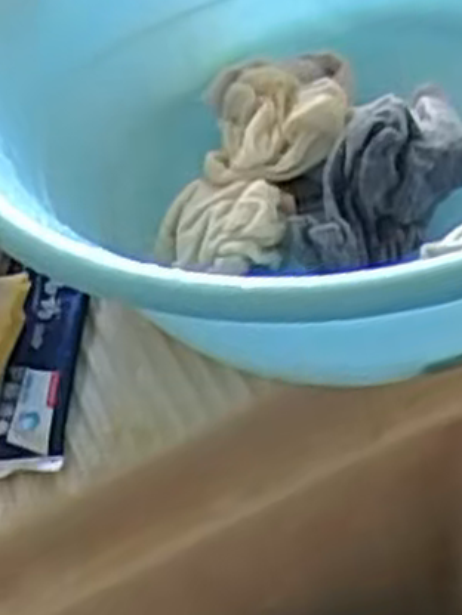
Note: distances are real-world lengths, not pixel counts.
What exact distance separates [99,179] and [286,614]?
23.6cm

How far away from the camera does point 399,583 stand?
1.885 feet

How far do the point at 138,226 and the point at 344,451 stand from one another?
6.01 inches

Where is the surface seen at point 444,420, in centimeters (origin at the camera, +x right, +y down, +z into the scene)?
(10.3, 5.4, 52.0)

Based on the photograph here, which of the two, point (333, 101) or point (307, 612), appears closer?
point (333, 101)

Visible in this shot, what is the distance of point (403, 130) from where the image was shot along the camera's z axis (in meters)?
0.471

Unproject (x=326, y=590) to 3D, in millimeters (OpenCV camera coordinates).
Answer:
(49, 142, 563)

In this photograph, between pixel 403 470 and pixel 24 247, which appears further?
pixel 403 470

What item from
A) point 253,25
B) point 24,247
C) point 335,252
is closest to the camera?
point 24,247

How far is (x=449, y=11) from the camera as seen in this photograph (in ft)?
1.917

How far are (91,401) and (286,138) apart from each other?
151mm

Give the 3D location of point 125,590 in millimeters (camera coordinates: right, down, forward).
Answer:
(-45, 123, 497)

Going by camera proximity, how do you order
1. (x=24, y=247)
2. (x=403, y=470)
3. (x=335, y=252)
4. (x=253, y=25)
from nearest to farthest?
(x=24, y=247)
(x=335, y=252)
(x=403, y=470)
(x=253, y=25)

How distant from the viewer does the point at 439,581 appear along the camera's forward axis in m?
0.581

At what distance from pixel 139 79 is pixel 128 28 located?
0.028 m

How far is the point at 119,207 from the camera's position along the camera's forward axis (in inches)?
21.41

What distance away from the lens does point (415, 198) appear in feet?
1.571

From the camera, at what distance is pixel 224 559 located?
1.686 feet

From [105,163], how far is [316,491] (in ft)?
0.623

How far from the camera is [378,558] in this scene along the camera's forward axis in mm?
560

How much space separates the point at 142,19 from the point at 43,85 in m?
0.085

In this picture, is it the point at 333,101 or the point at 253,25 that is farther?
the point at 253,25

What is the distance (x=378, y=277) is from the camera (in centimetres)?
33.1
